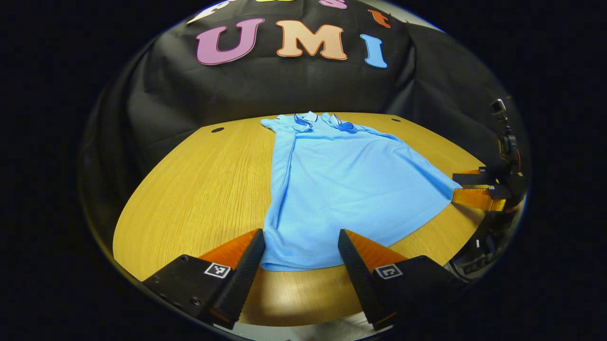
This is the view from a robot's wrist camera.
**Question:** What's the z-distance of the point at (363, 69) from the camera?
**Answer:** approximately 54 cm

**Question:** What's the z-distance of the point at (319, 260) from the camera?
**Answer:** approximately 13 cm

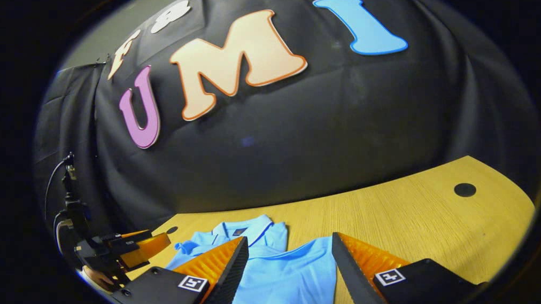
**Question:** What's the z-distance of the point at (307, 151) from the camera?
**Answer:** approximately 41 cm

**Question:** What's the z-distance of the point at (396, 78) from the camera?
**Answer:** approximately 30 cm

